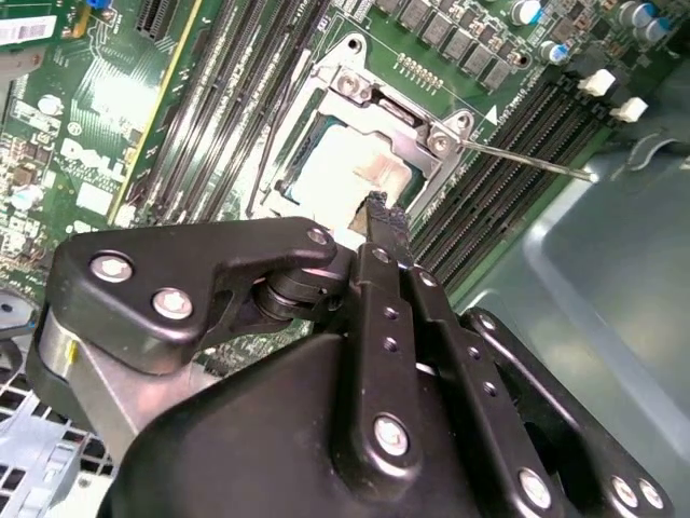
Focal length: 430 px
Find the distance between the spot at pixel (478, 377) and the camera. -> It's roughly 85 mm from the lens.
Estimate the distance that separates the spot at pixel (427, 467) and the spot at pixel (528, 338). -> About 136 mm.
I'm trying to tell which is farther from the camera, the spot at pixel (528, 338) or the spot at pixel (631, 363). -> It would be the spot at pixel (528, 338).
